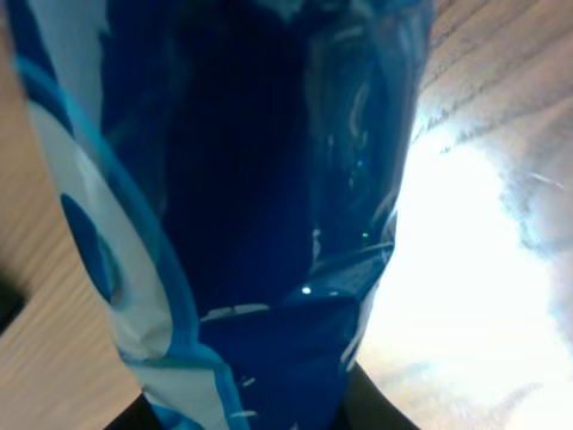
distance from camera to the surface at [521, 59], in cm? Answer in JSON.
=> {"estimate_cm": 10.9}
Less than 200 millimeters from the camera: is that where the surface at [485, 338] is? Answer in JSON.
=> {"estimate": true}
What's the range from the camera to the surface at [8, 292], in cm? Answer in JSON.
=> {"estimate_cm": 16.1}
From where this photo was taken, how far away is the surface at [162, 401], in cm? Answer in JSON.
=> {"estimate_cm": 6.1}
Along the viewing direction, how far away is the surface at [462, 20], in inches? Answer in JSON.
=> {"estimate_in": 4.1}
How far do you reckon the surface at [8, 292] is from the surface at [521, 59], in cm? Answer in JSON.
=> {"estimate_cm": 20.8}
